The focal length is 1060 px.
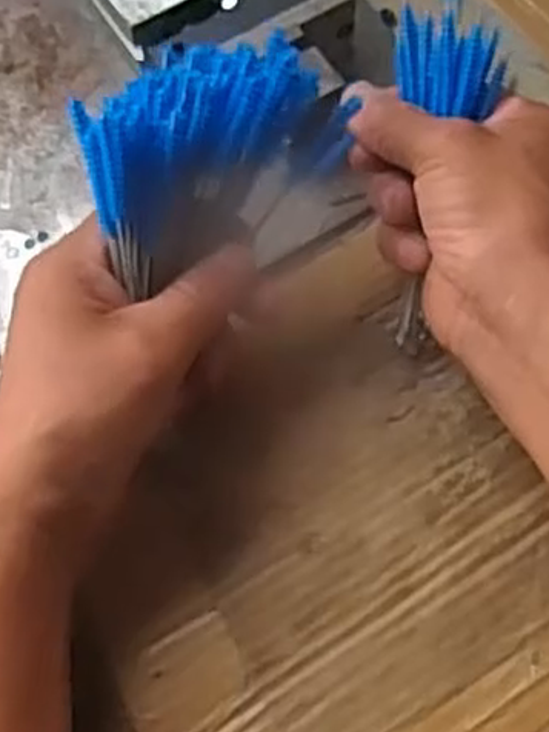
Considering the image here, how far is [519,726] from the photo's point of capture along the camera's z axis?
39.3 cm

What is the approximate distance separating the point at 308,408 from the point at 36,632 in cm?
14.0

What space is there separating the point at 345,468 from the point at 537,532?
0.078 metres

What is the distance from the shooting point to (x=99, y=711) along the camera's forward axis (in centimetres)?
39.7

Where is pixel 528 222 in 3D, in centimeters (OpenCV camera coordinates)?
(8.8, -5.0, 36.5)

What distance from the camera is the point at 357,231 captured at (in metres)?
0.471

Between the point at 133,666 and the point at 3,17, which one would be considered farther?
the point at 3,17

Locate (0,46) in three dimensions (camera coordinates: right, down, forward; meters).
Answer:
(-0.136, -0.159, 0.516)

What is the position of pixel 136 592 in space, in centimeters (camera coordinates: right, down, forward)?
(-5.2, 8.5, 41.0)

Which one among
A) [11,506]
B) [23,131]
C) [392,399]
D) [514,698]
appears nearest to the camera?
[11,506]

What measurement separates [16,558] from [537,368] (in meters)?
0.185

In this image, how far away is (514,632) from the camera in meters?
0.406

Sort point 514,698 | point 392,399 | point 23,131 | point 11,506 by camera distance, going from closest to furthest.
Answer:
point 11,506
point 514,698
point 392,399
point 23,131

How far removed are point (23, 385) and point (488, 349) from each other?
0.532ft

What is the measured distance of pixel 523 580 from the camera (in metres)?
0.412

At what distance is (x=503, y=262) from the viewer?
14.40 inches

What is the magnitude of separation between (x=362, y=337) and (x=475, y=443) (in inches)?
2.52

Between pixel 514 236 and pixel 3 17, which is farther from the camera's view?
pixel 3 17

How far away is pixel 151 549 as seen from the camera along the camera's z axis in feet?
1.362

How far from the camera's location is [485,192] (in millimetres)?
369

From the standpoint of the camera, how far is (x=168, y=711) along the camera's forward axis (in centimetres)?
39.9

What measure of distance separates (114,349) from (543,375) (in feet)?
0.483

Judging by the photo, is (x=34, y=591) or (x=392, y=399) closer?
(x=34, y=591)
